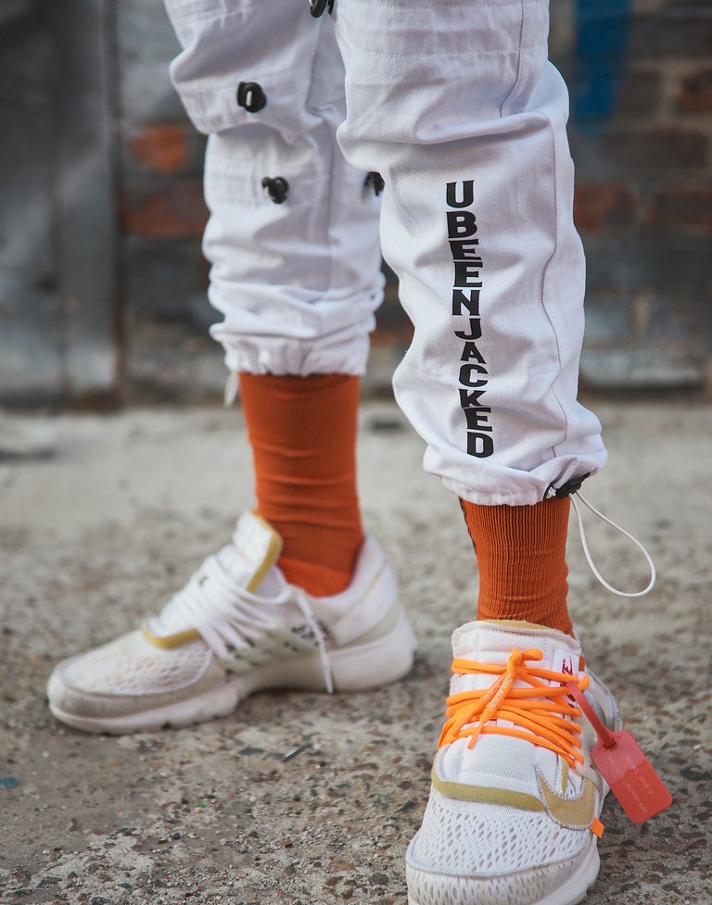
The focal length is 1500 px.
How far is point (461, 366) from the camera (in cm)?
92.9
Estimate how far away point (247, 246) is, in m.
1.12
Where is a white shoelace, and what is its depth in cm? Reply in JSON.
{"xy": [237, 613], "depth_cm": 112.9}
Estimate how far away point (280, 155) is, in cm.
109.2
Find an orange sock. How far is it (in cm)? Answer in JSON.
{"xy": [307, 473], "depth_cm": 116.6}
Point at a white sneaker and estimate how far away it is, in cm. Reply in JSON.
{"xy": [239, 641], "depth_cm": 113.6}
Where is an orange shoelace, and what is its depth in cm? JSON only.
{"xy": [516, 706], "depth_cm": 95.6}
